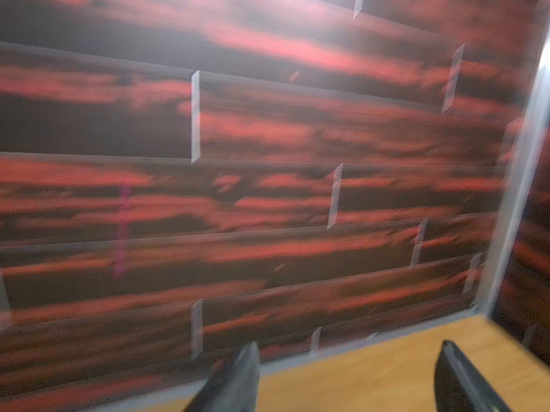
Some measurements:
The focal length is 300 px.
the surface at (26, 9) range from camera - 35.1 cm.
the surface at (411, 73) distance from the surface at (26, 9) - 49.2 cm.
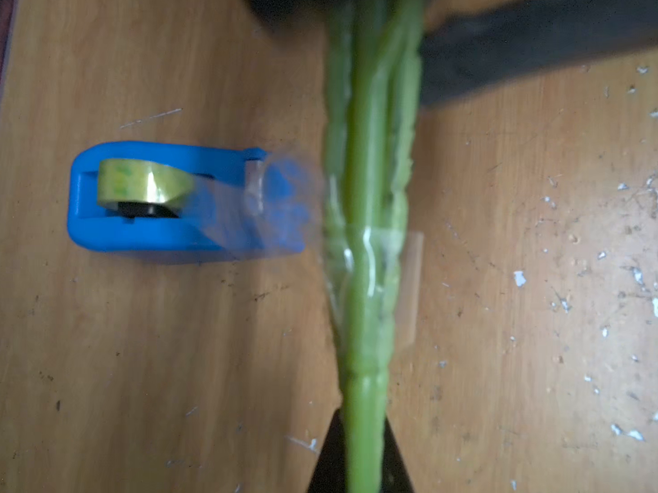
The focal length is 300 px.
the blue dispenser seen at (174, 230) range from camera - 15.2 cm.
the surface at (55, 341) distance from the blue dispenser seen at (174, 230) - 14.8 cm.
